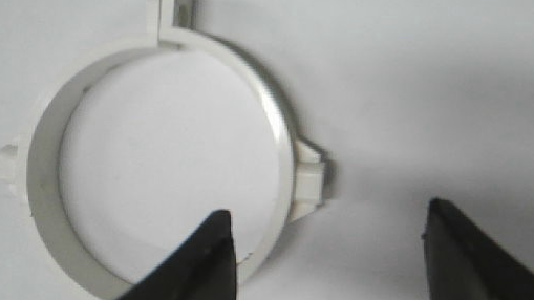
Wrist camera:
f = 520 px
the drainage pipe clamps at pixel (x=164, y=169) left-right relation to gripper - Left.
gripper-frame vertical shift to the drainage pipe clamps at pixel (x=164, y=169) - Down by 1.5 in.
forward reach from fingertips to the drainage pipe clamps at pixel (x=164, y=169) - 4.3 in.
